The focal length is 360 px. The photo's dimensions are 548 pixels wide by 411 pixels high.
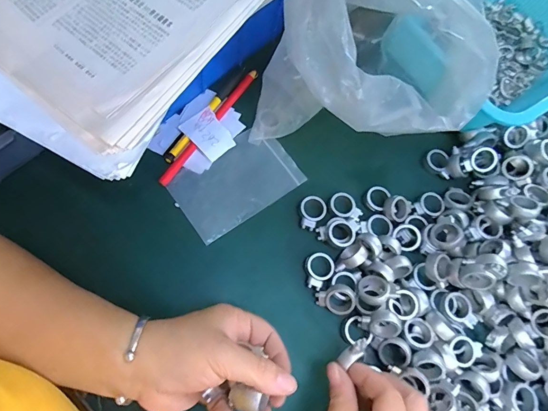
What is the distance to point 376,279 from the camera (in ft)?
1.102

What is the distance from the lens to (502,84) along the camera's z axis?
1.458 feet

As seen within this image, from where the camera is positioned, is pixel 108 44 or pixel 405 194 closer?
pixel 108 44

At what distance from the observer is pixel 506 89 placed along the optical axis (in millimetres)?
443

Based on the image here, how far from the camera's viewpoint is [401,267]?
0.344 m

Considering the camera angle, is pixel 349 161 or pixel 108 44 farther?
pixel 349 161

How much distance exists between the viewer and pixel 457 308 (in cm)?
35.1

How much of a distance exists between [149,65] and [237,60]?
6.03 inches

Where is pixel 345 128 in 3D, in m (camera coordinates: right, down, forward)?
(0.078, -0.085, 0.405)

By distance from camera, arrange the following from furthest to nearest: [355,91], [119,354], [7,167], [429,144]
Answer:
[429,144] > [7,167] > [355,91] > [119,354]

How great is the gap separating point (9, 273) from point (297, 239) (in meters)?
0.238

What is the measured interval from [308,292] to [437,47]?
0.248 meters

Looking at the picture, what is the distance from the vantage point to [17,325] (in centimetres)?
23.0

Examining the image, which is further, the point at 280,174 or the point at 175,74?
the point at 280,174

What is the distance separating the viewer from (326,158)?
0.393 metres

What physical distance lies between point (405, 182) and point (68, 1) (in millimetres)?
358

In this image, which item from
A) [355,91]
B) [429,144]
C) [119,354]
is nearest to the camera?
[119,354]

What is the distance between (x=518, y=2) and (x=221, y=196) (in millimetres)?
477

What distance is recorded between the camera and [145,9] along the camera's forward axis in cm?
27.8

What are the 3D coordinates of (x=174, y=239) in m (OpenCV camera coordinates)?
(-0.094, 0.031, 0.330)

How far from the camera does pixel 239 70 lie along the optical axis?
40.3cm

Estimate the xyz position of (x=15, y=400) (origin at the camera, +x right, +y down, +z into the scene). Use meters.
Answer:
(-0.146, 0.110, 0.194)

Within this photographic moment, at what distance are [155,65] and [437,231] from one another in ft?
0.959
